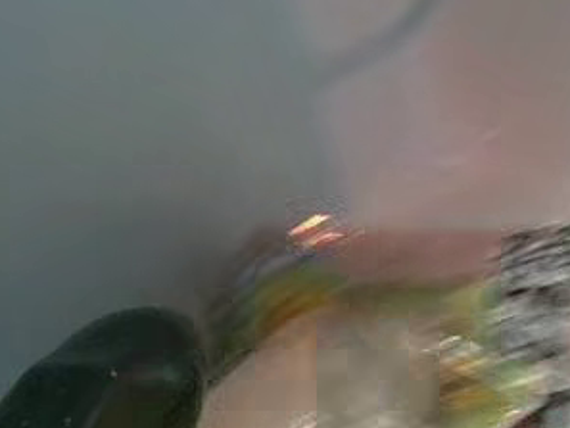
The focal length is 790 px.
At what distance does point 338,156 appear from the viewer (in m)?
0.26

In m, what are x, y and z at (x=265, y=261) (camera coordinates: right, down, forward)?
(-0.005, 0.015, 0.243)

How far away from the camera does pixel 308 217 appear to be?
0.26 m

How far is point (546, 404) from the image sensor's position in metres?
0.15

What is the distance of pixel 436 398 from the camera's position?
6.02 inches

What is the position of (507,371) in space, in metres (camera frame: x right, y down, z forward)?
(0.046, 0.033, 0.156)

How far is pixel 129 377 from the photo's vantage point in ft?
0.26

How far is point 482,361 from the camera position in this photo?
158 mm

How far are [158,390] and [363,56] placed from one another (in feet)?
0.65

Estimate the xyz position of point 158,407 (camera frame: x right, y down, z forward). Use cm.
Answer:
(-1.3, 2.1, 8.4)

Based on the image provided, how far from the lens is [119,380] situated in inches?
3.02

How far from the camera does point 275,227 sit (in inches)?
9.87

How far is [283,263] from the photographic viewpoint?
23.7 centimetres
